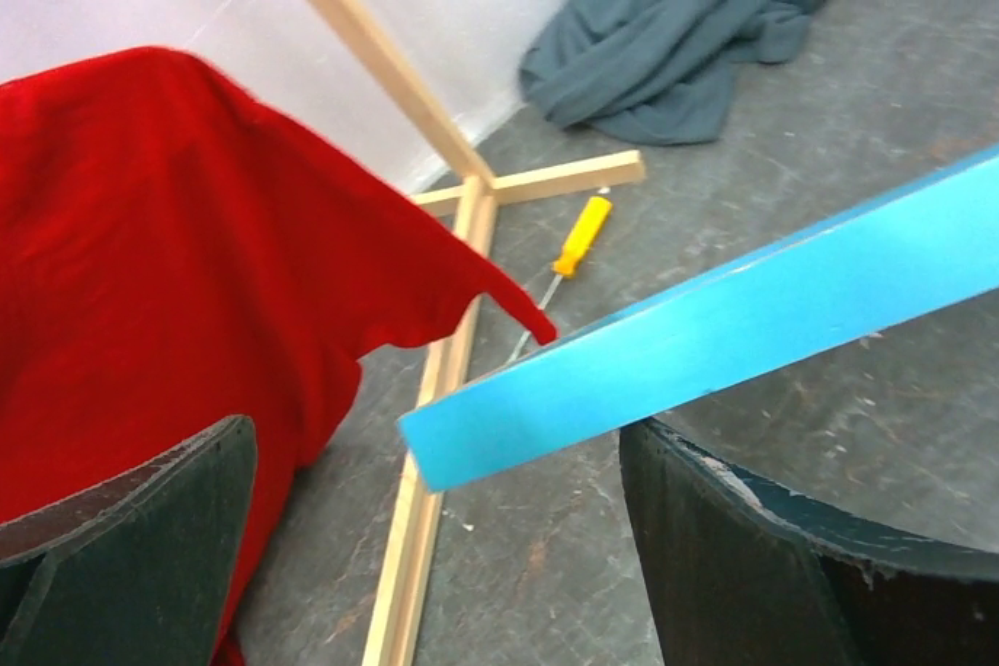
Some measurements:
the yellow screwdriver horizontal side vs hand - Right.
the yellow screwdriver distance from lens - 0.485 metres.
